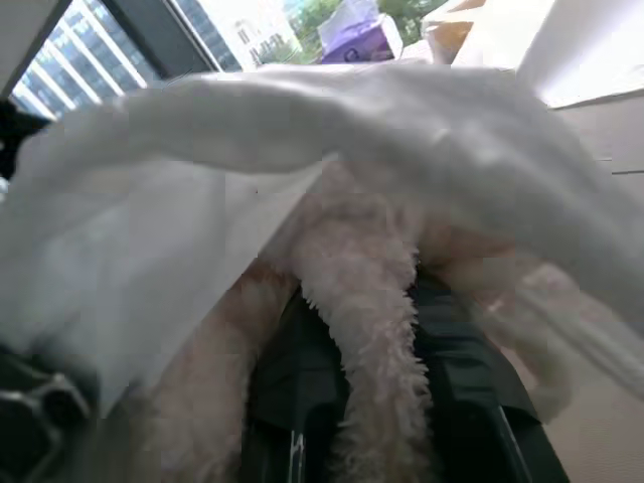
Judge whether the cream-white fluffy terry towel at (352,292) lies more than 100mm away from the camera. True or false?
false
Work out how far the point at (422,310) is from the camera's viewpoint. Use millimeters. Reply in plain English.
Around 60mm.
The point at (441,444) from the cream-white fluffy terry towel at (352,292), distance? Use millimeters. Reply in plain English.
About 24mm apart.
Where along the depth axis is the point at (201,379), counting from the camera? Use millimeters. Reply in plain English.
The depth is 63mm.
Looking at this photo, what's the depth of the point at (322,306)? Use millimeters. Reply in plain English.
Looks like 61mm.
